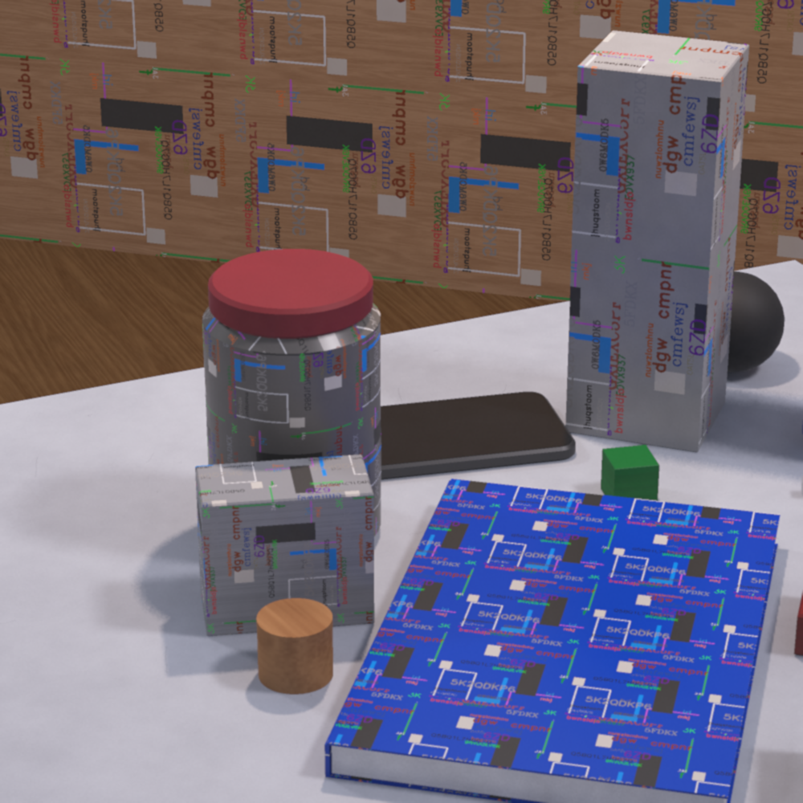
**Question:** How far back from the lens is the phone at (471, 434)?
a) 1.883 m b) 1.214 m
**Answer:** b) 1.214 m

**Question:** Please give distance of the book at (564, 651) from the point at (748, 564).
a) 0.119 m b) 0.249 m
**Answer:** a) 0.119 m

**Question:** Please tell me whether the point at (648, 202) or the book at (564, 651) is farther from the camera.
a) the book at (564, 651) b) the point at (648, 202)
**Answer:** b) the point at (648, 202)

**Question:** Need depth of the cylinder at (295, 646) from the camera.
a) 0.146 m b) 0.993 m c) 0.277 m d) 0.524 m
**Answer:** b) 0.993 m

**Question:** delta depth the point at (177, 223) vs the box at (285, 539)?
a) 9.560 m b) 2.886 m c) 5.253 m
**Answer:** b) 2.886 m

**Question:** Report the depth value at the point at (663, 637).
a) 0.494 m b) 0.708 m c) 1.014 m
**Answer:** c) 1.014 m

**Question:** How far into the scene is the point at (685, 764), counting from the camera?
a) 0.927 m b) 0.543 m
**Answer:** a) 0.927 m

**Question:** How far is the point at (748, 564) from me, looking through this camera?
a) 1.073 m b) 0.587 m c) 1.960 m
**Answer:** a) 1.073 m

